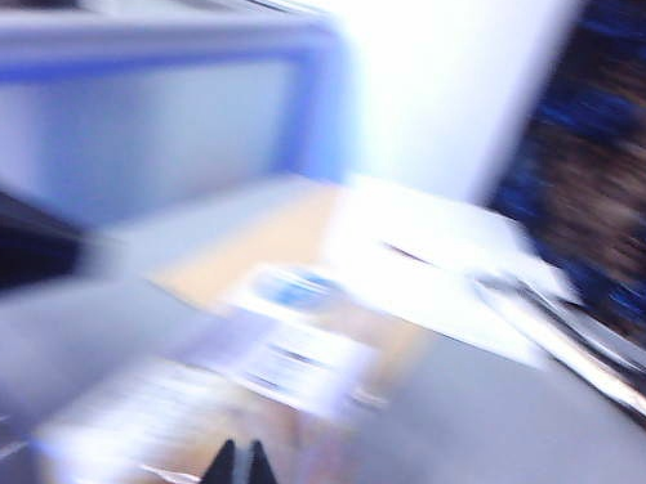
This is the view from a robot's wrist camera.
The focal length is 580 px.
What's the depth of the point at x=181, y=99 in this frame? 584 mm
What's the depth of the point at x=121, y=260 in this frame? 348 mm
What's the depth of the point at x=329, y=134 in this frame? 828 mm
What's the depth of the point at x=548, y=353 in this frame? 367 mm
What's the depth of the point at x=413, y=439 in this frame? 280 mm
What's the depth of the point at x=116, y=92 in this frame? 514 mm
